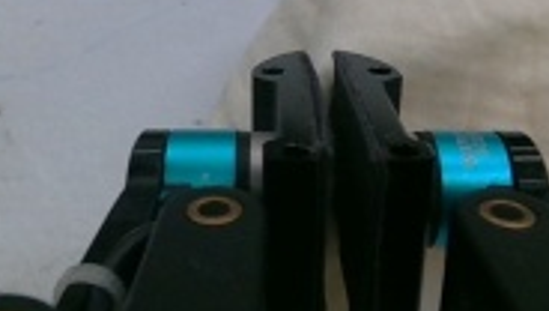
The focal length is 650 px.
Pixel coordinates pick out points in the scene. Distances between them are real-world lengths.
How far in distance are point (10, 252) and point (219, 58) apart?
0.075 m

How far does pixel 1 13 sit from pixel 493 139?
6.41 inches

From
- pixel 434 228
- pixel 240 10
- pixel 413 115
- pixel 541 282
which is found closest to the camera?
pixel 541 282

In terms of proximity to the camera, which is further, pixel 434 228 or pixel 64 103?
pixel 64 103

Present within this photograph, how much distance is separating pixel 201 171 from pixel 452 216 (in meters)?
0.031

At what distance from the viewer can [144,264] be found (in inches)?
2.49

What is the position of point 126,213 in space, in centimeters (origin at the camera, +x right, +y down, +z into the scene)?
(-1.8, 0.7, 7.9)

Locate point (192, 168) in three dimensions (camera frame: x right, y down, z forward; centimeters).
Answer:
(-1.1, 0.2, 8.4)

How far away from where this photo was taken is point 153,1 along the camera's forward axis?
19.7cm

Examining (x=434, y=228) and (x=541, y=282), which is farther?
(x=434, y=228)

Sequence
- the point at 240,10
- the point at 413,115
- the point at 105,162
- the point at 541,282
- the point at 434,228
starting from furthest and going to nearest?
the point at 240,10 > the point at 105,162 > the point at 413,115 > the point at 434,228 > the point at 541,282

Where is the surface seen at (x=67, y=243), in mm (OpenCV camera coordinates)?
(-49, 21, 155)

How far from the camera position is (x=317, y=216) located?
0.270ft

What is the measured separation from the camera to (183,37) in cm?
18.9

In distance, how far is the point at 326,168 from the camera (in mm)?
83

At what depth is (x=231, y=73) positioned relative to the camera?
0.593 ft

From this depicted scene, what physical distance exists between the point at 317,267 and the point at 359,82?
1.21 inches

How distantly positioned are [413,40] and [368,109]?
5.6cm

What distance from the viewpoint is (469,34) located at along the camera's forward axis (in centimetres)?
14.4

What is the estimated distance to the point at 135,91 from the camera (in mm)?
179

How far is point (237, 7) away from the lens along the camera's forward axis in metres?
0.195

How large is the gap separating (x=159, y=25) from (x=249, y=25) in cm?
2.7

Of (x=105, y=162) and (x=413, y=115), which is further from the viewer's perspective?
(x=105, y=162)
